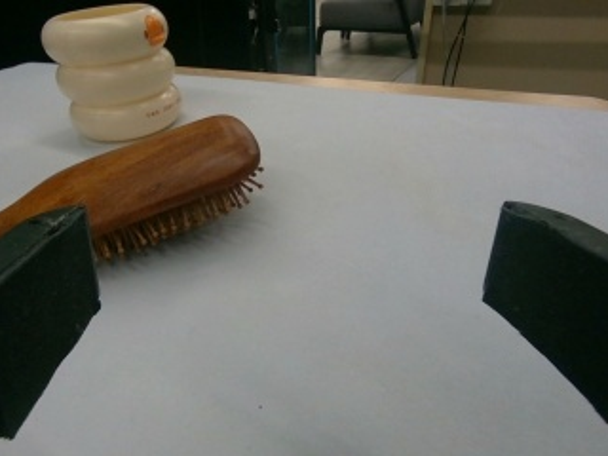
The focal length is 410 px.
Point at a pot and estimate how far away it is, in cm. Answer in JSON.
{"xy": [114, 73], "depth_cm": 33.0}
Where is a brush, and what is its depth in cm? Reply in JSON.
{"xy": [135, 194], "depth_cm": 20.1}
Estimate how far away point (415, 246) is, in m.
0.21
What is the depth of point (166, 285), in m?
0.21
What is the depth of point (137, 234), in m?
0.22
